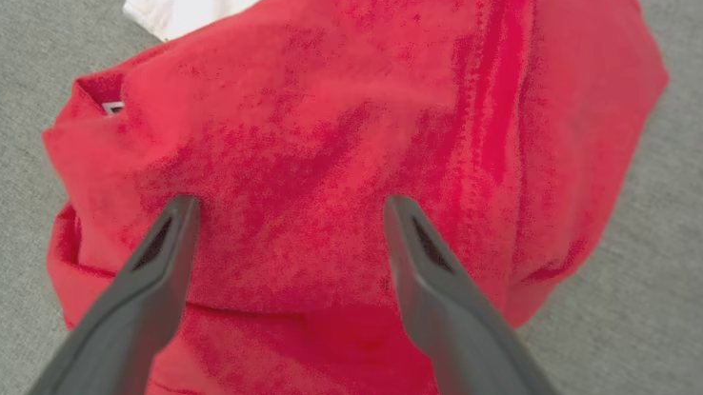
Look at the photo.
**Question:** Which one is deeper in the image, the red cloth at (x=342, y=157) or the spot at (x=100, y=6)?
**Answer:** The spot at (x=100, y=6) is more distant.

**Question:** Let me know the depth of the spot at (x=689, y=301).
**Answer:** Roughly 16.8 centimeters from the viewpoint.

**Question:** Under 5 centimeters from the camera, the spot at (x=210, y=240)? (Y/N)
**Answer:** N

